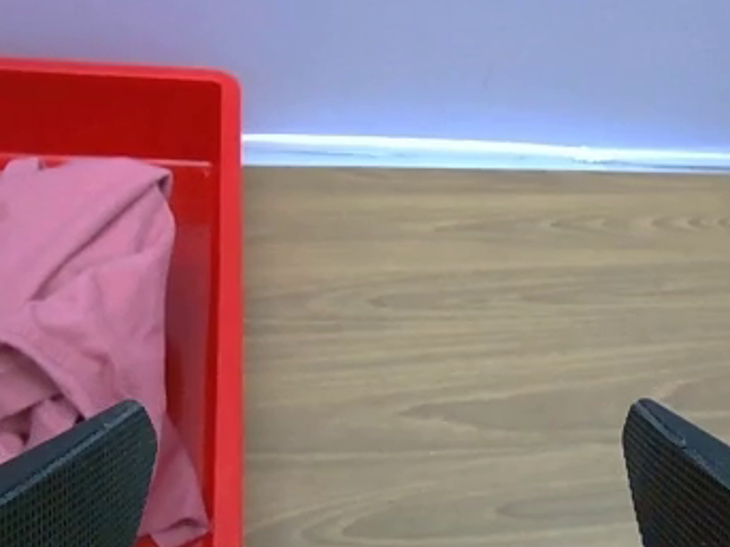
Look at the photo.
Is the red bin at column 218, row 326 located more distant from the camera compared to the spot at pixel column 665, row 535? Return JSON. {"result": true}
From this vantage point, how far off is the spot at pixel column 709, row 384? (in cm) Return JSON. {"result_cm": 58}
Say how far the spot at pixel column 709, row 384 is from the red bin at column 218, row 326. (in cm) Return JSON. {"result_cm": 35}
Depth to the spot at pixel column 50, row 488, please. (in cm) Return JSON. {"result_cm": 11}
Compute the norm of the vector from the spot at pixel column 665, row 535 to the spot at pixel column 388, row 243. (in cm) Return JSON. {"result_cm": 52}
